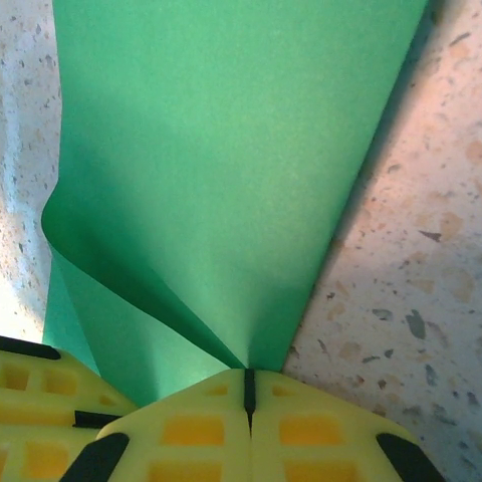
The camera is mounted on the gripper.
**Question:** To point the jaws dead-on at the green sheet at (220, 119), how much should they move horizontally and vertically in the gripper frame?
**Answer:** 1 centimetre to the left, then 6 centimetres up

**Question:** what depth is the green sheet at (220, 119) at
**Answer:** 8 centimetres

